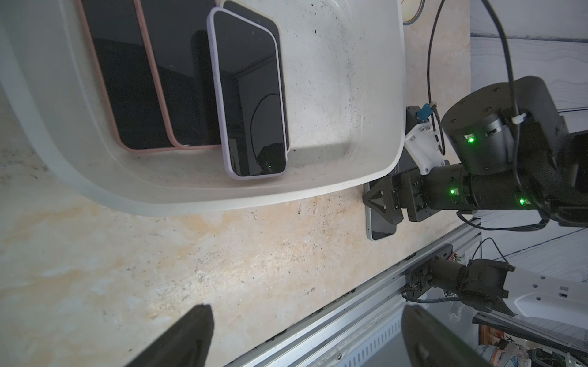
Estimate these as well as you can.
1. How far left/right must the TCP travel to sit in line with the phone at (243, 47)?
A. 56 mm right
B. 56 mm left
B
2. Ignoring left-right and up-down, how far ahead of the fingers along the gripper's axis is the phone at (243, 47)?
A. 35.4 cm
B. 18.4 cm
B
